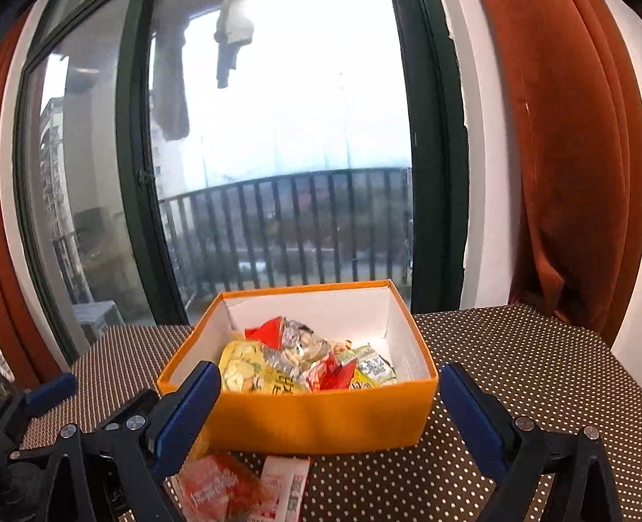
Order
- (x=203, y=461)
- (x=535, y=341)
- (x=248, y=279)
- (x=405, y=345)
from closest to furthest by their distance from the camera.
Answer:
(x=203, y=461)
(x=405, y=345)
(x=535, y=341)
(x=248, y=279)

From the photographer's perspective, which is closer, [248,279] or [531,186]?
[531,186]

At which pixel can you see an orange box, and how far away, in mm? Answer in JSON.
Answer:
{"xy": [313, 422], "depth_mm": 237}

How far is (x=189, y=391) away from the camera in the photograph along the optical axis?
0.082 metres

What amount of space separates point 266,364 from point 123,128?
0.724 metres

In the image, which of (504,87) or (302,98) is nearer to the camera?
(504,87)

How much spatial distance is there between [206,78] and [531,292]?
3.211 feet

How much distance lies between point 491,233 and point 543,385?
0.341 meters

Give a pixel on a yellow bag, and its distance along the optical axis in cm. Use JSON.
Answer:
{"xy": [251, 372], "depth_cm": 31.6}

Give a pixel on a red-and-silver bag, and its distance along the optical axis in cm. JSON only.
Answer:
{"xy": [296, 338], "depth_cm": 32.2}

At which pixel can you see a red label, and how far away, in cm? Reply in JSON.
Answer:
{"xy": [220, 492], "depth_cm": 18.8}

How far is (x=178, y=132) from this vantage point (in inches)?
24.55

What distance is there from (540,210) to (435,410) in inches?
16.51

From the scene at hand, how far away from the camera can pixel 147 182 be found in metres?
0.642

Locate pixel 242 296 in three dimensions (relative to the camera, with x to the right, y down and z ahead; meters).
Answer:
(-0.136, 0.059, 0.458)

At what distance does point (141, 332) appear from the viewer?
0.563 m

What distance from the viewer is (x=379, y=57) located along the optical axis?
0.543m

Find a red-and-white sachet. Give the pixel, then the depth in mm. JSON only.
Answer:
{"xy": [277, 503], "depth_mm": 196}

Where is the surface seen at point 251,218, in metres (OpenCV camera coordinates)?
(-0.183, -0.114, 0.701)

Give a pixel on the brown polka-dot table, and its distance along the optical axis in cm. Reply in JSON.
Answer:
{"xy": [531, 374], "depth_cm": 31.7}

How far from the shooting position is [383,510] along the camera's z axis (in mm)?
184

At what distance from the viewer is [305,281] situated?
75.5cm

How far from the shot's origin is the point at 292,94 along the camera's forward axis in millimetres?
590
